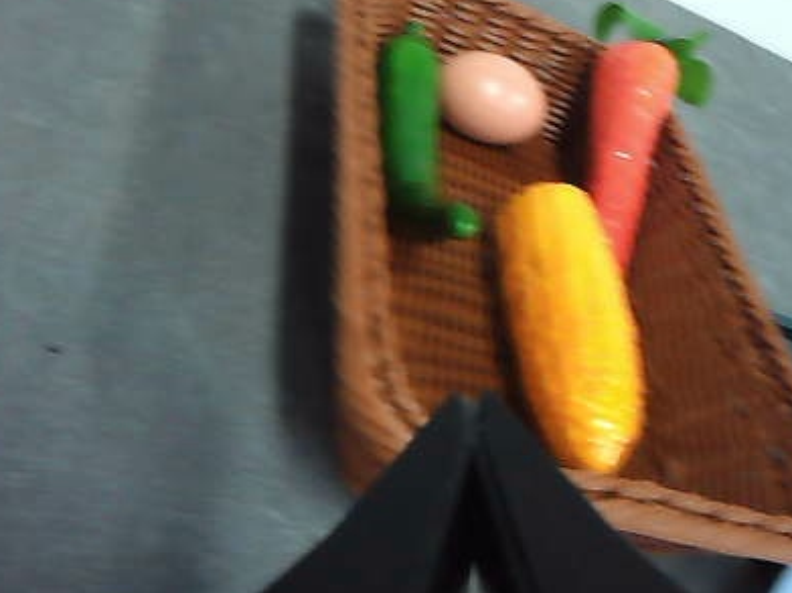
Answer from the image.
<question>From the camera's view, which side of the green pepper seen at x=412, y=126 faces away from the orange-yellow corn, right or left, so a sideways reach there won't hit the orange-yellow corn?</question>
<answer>left</answer>
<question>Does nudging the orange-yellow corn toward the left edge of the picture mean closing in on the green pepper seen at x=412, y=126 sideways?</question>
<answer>yes</answer>
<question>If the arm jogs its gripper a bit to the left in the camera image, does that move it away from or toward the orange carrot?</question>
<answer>away from</answer>
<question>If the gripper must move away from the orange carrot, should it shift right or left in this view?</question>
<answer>left</answer>
